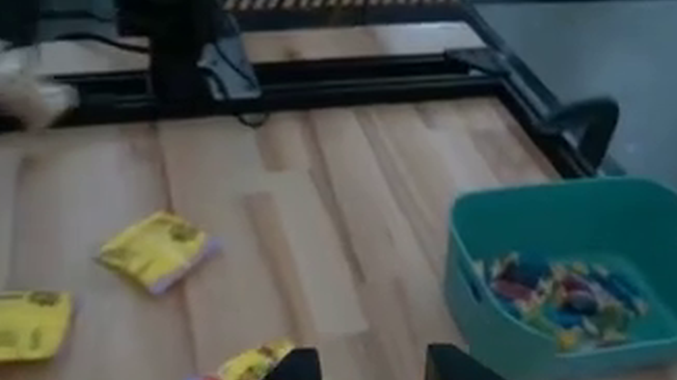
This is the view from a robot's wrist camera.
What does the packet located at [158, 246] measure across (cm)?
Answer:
Approx. 7.2 centimeters.
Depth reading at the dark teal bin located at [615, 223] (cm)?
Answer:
Approx. 56.8 centimeters.
